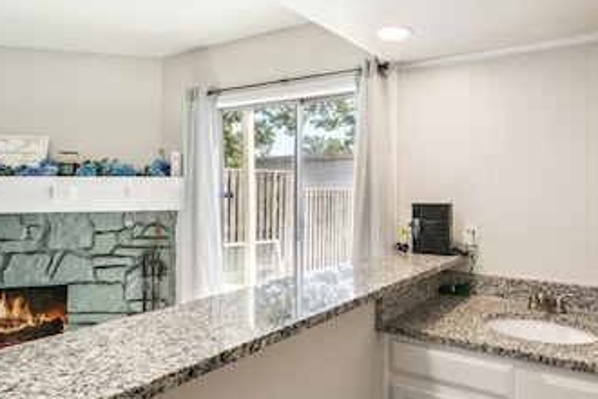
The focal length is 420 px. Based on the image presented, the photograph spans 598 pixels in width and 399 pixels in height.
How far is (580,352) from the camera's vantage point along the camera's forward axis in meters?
1.22

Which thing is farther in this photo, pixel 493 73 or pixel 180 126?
pixel 180 126

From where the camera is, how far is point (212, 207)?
3429 mm

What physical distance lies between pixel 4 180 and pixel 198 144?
129 cm

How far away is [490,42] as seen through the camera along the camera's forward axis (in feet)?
6.15

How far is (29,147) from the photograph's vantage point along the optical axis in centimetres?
364

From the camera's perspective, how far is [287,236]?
3.13m

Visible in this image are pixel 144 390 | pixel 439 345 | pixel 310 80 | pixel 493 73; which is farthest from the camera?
pixel 310 80

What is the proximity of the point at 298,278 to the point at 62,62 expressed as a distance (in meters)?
3.04

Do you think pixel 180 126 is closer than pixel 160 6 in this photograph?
No

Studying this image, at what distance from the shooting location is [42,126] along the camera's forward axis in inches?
146

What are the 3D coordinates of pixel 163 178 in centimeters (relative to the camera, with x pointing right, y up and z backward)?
(-99, 16, -363)

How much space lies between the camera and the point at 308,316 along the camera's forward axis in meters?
1.09

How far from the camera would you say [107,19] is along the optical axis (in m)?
2.98

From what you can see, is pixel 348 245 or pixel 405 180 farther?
pixel 348 245

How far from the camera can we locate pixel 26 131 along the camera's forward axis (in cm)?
368

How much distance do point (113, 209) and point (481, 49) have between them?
9.64 feet

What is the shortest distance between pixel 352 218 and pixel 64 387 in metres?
1.91

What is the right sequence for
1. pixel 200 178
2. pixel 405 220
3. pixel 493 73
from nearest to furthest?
pixel 493 73 < pixel 405 220 < pixel 200 178

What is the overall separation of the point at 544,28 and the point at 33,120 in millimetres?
3614

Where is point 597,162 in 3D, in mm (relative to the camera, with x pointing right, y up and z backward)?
(1341, 166, -1661)

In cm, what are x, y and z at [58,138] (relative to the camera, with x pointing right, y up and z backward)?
(-176, 46, -372)

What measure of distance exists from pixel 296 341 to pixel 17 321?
10.5 feet
